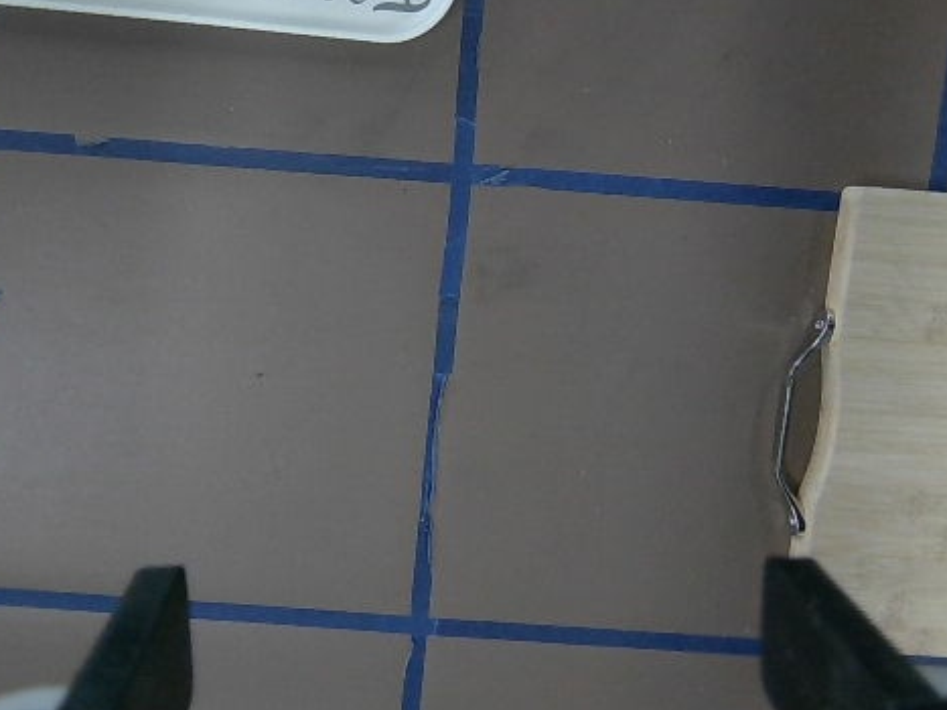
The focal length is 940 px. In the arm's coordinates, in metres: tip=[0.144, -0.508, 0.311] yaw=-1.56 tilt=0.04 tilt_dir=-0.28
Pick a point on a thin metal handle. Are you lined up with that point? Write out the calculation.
Thin metal handle: pixel (826, 323)
Spot straight below the gripper: (418, 312)
Offset right in the picture ≈ 0.200 m
Offset up in the picture ≈ -0.010 m
Picture right, in the arm's axes = (cos(yaw), sin(yaw)) = (cos(-1.56), sin(-1.56)) = (0.011, -1.000)
Picture up, in the arm's axes = (-sin(yaw), cos(yaw)) = (1.000, 0.011)
Move = offset right × picture right + offset up × picture up = 0.200 × (0.011, -1.000) + (-0.010) × (1.000, 0.011) = (-0.008, -0.200) m
New position = tip + move = (0.144, -0.508) + (-0.008, -0.200) = (0.136, -0.708) m
Length of the move = √((-0.008)² + (-0.200)²) = 0.200 m
Lined up (within 0.02 m)? 0.200 ≥ 0.02, so no
